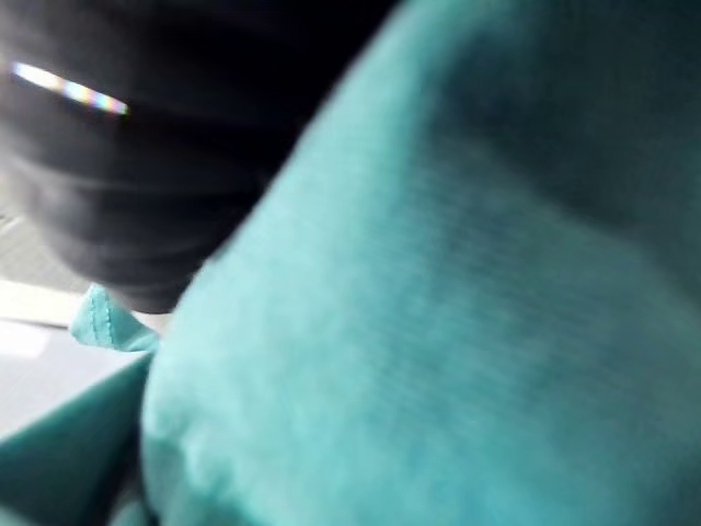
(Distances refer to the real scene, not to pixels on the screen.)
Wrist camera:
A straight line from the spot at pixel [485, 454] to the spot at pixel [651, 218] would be 47mm long.
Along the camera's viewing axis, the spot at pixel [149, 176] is 61mm out.
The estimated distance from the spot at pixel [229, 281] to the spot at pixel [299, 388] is 23mm.
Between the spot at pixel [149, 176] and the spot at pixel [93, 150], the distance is 9mm.
